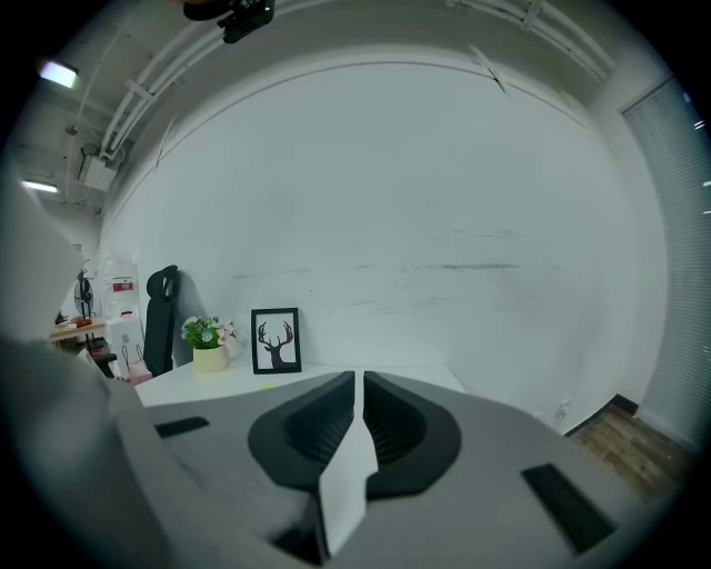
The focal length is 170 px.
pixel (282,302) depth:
53.0 centimeters
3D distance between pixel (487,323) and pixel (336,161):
73.4 centimeters
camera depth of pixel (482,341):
45.1 centimeters
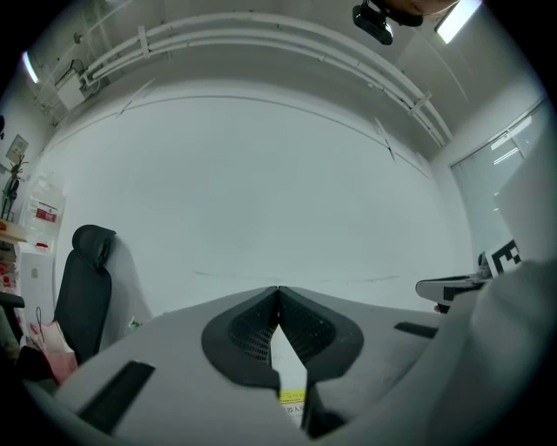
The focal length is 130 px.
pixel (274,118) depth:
69.1 centimeters
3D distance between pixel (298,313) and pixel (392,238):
84.2 centimeters
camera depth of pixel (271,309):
9.6 centimeters
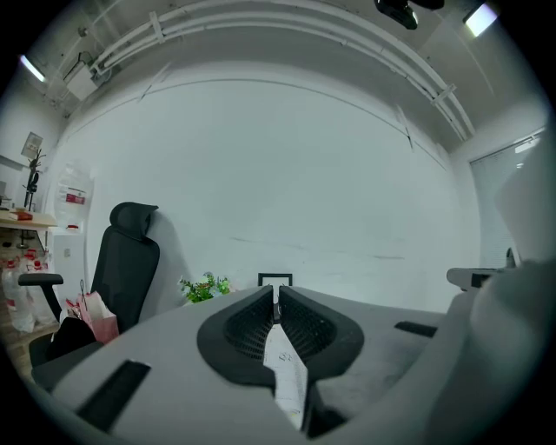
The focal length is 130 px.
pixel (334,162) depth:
63.6 centimeters
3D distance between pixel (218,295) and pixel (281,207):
42.1 centimeters
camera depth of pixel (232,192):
56.4 centimeters
